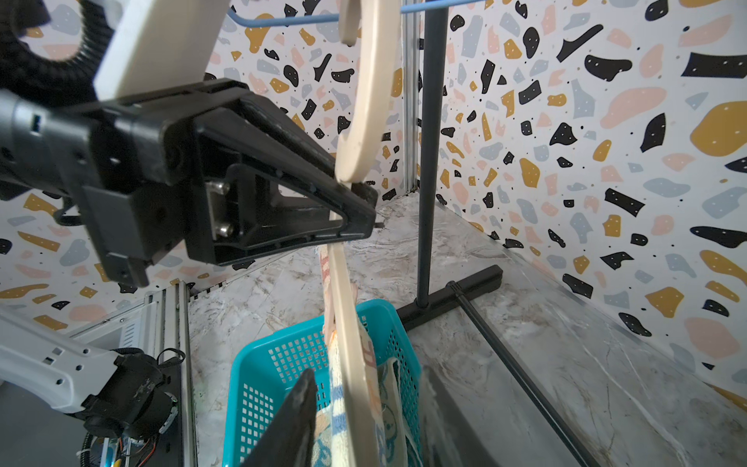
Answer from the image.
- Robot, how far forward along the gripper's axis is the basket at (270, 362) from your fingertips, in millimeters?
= 232
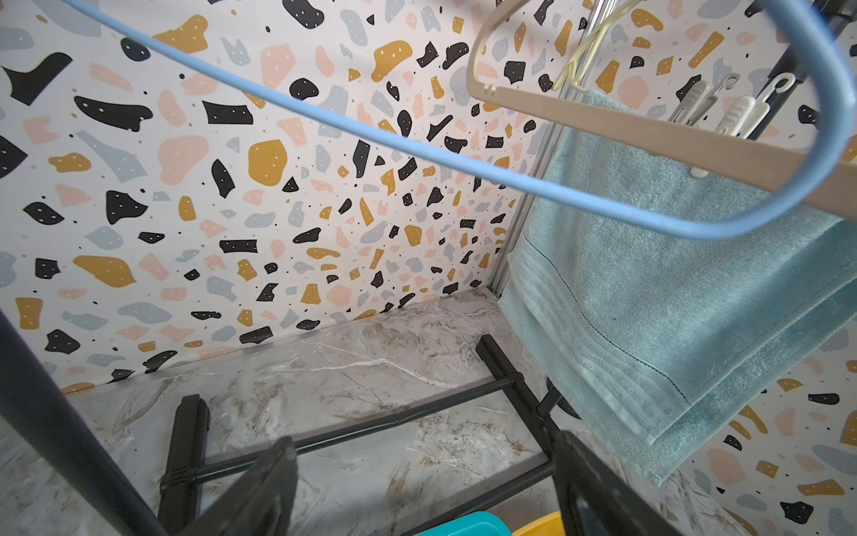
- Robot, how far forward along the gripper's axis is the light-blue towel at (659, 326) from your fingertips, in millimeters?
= 184
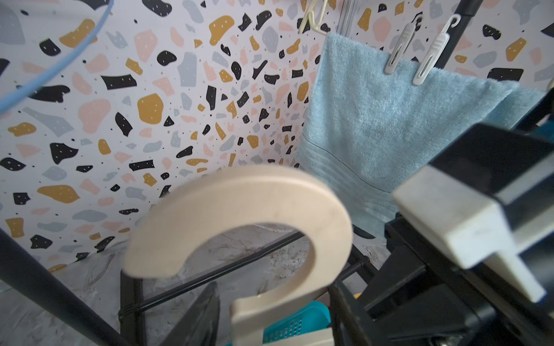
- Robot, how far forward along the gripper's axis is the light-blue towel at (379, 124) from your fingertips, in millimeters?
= 268
